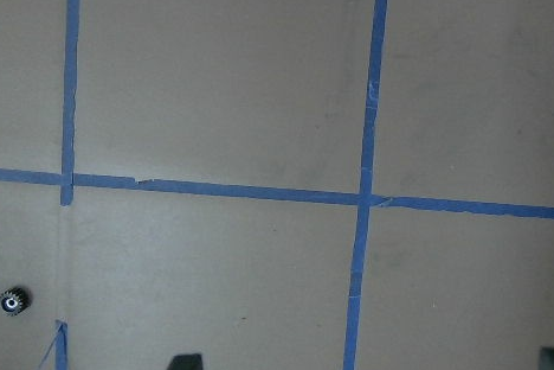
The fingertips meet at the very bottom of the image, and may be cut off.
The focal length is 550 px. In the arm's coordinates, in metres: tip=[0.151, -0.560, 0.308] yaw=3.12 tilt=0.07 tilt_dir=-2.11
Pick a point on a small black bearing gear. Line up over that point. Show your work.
Small black bearing gear: at (14, 300)
Going straight down, the gripper lands at: (330, 215)
Gap right in the picture ≈ -0.264 m
Gap up in the picture ≈ -0.065 m
Picture right, in the arm's axes = (cos(yaw), sin(yaw)) = (cos(3.12), sin(3.12)) = (-1.000, 0.022)
Picture up, in the arm's axes = (-sin(yaw), cos(yaw)) = (-0.022, -1.000)
Move = gap right * picture right + gap up * picture up = -0.264 * (-1.000, 0.022) + (-0.065) * (-0.022, -1.000) = (0.265, 0.059) m
Goal = tip + move = (0.151, -0.560) + (0.265, 0.059) = (0.416, -0.501) m
Length of the move = sqrt(0.265^2 + 0.059^2) = 0.271 m
Lined up to begin with (within 0.02 m)? 0.271 >= 0.02, so no
